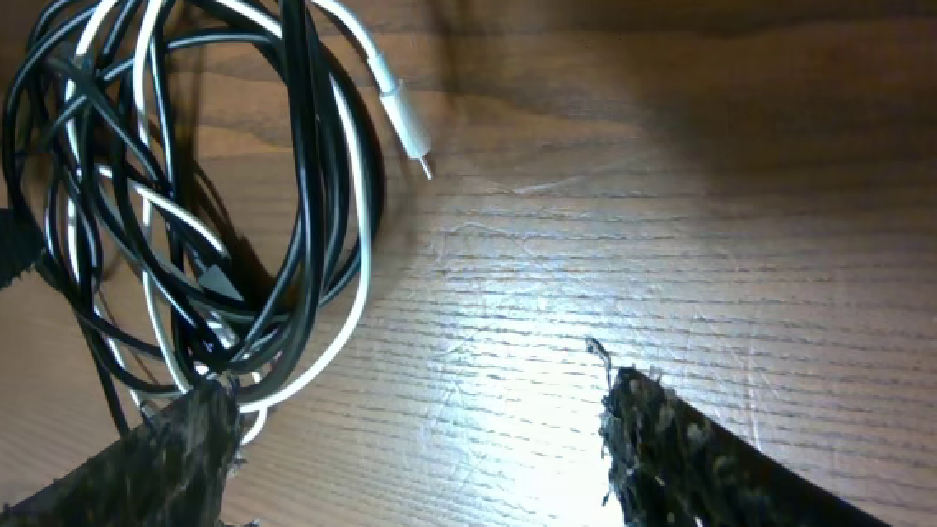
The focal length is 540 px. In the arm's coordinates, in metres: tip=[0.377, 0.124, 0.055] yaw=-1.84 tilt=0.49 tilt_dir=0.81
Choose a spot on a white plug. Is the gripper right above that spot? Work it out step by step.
White plug: pixel (405, 125)
Spot straight below the gripper: (505, 316)
Gap right in the picture ≈ -0.029 m
Gap up in the picture ≈ 0.053 m
Picture right, in the arm's axes = (cos(yaw), sin(yaw)) = (cos(-1.84), sin(-1.84)) = (-0.266, -0.964)
Picture up, in the arm's axes = (-sin(yaw), cos(yaw)) = (0.964, -0.266)
Move = gap right * picture right + gap up * picture up = -0.029 * (-0.266, -0.964) + 0.053 * (0.964, -0.266) = (0.059, 0.014) m
Target = tip + move = (0.377, 0.124) + (0.059, 0.014) = (0.436, 0.138) m
Distance to move = sqrt(0.059^2 + 0.014^2) = 0.061 m
Lined up (within 0.02 m)? 0.061 >= 0.02, so no
